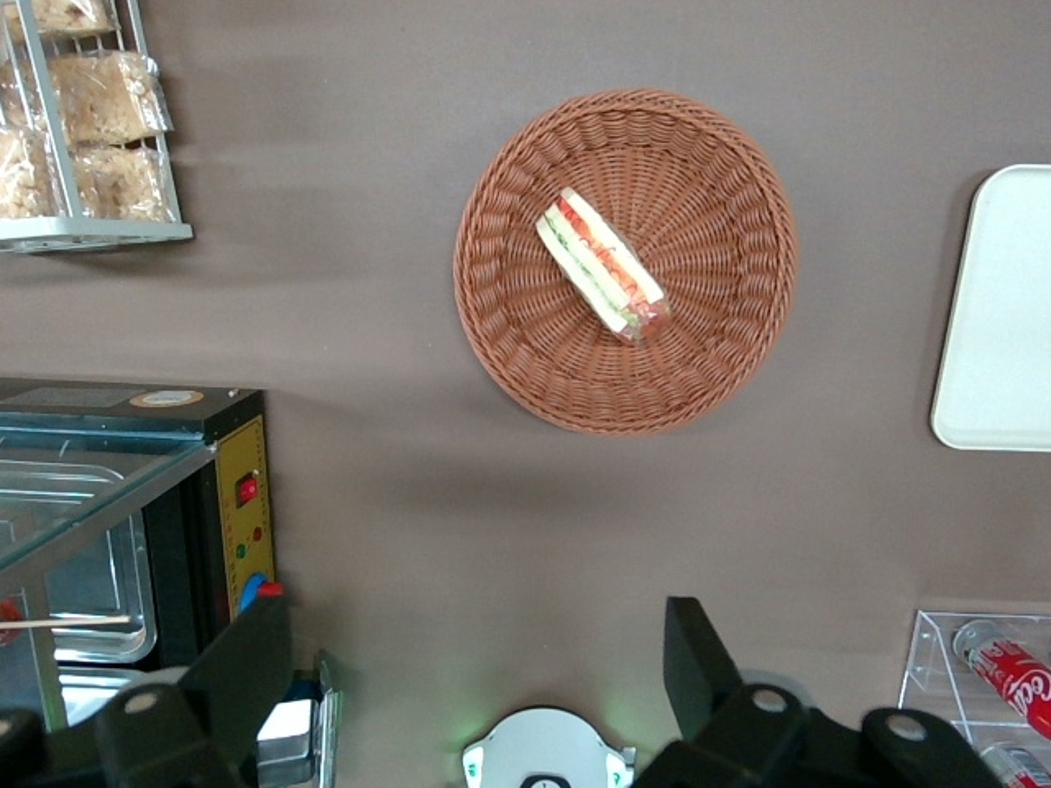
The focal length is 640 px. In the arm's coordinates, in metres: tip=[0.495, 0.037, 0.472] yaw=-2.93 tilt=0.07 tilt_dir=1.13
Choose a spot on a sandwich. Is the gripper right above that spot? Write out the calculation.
Sandwich: pixel (603, 265)
Where the gripper would land: (535, 350)
Offset right in the picture ≈ 0.057 m
Offset up in the picture ≈ 0.081 m
Picture right, in the arm's axes = (cos(yaw), sin(yaw)) = (cos(-2.93), sin(-2.93)) = (-0.978, -0.210)
Picture up, in the arm's axes = (-sin(yaw), cos(yaw)) = (0.210, -0.978)
Move = offset right · picture right + offset up · picture up = 0.057 · (-0.978, -0.210) + 0.081 · (0.210, -0.978) = (-0.039, -0.091) m
Goal = tip + move = (0.495, 0.037) + (-0.039, -0.091) = (0.456, -0.054) m
Distance to move = √((-0.039)² + (-0.091)²) = 0.099 m
Lined up (within 0.02 m)? 0.099 ≥ 0.02, so no
